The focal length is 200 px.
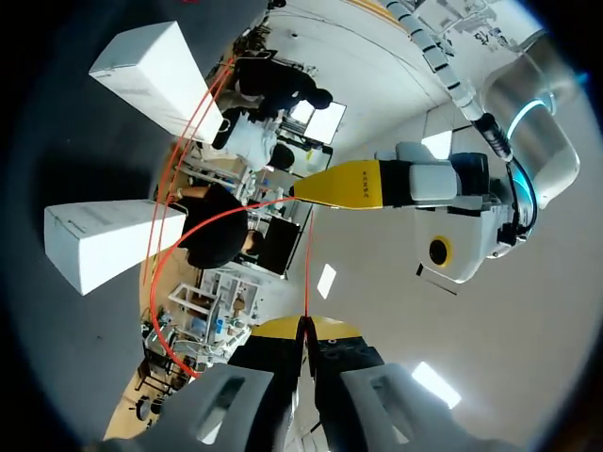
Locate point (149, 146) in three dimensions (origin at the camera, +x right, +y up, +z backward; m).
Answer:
(-0.300, 0.160, -0.265)

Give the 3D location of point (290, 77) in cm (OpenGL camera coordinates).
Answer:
(-13.3, 128.1, -130.5)

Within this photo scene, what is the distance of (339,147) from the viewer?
5544mm

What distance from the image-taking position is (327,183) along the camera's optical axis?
4.16 inches

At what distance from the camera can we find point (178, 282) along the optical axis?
271.6cm

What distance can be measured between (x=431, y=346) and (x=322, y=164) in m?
5.832

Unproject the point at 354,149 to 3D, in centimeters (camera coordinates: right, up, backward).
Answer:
(134.7, 226.8, -512.8)

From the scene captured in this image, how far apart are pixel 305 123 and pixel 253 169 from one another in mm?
1261

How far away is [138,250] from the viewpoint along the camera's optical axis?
0.199 metres

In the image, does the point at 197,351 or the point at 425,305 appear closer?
the point at 425,305

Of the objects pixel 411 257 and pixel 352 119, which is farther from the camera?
pixel 352 119

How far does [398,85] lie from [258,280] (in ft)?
16.333

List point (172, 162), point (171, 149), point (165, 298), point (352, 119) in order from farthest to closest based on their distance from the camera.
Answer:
point (352, 119), point (165, 298), point (172, 162), point (171, 149)

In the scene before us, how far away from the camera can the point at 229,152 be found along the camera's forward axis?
1242 millimetres

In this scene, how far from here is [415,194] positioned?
0.098 m

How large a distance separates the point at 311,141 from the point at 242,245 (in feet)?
8.467

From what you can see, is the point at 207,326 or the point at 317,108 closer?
the point at 317,108

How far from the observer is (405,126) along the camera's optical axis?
2.895 meters

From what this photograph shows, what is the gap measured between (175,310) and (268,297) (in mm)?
2436

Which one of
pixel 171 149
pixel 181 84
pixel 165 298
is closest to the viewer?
pixel 181 84

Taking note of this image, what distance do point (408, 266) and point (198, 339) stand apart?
405.9cm

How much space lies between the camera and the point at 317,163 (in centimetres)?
610.2

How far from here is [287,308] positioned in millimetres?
4889
